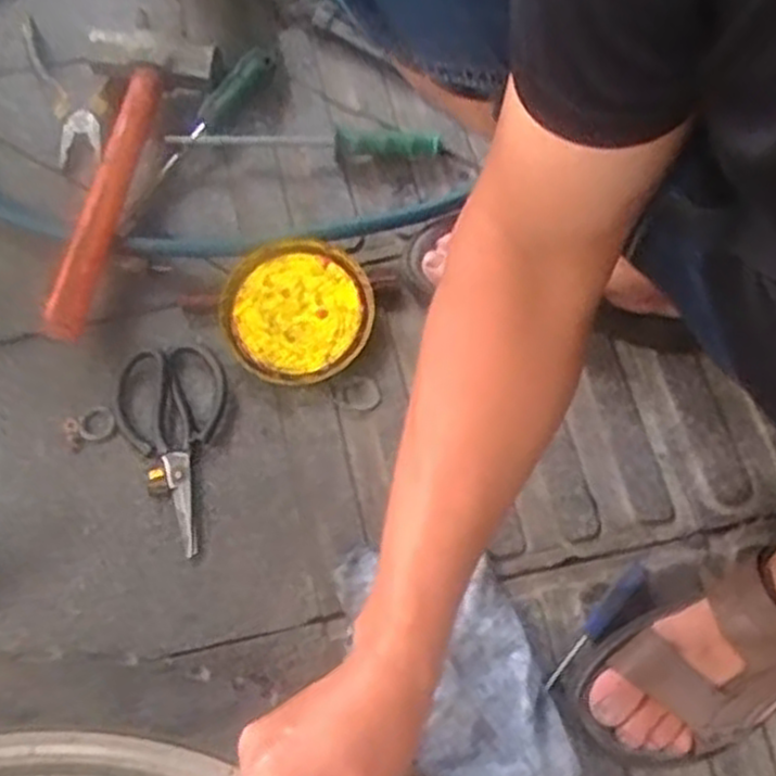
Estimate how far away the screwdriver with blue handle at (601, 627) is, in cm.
63.1
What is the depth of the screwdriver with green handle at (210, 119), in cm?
79.7
